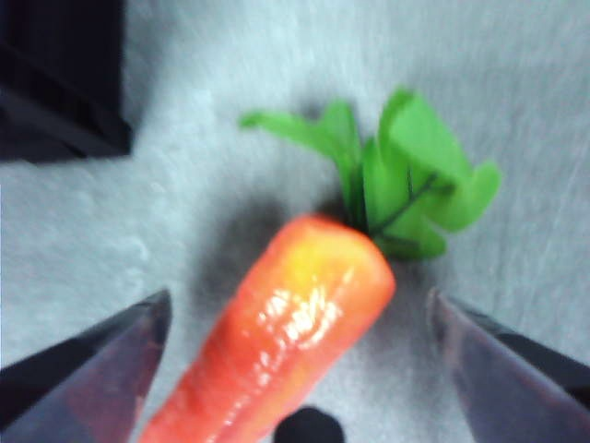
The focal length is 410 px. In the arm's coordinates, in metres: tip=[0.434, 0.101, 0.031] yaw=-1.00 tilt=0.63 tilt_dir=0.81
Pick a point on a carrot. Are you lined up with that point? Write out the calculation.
Carrot: pixel (277, 338)
Going straight down, the gripper lands at: (302, 300)
Offset right in the picture ≈ -0.004 m
Offset up in the picture ≈ -0.012 m
Picture right, in the arm's axes = (cos(yaw), sin(yaw)) = (cos(-1.00), sin(-1.00)) = (0.540, -0.841)
Picture up, in the arm's axes = (-sin(yaw), cos(yaw)) = (0.841, 0.540)
Move = offset right × picture right + offset up × picture up = -0.004 × (0.540, -0.841) + (-0.012) × (0.841, 0.540) = (-0.012, -0.003) m
New position = tip + move = (0.434, 0.101) + (-0.012, -0.003) = (0.422, 0.098) m
Length of the move = √((-0.012)² + (-0.003)²) = 0.012 m
Lined up (within 0.02 m)? 0.012 < 0.02, so yes
